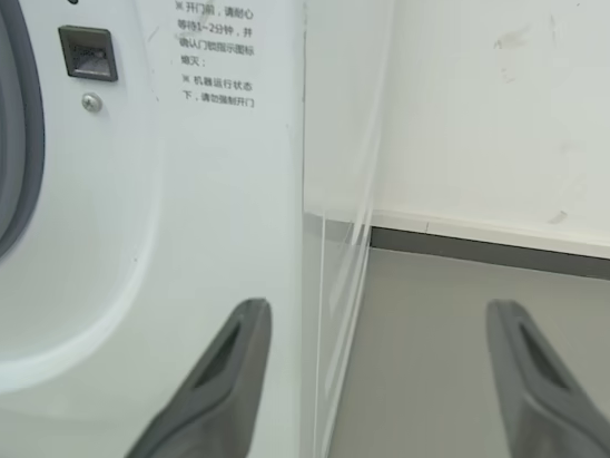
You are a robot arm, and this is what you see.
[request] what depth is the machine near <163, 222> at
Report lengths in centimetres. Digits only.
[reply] 28.1
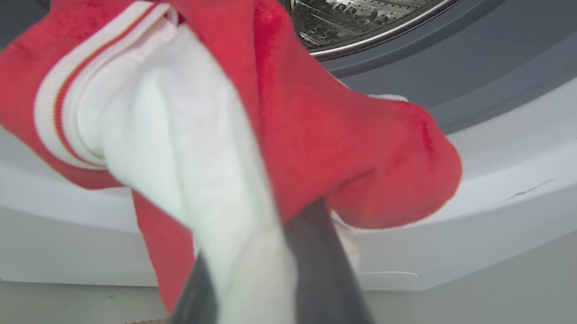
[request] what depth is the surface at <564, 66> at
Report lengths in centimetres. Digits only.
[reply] 16.4
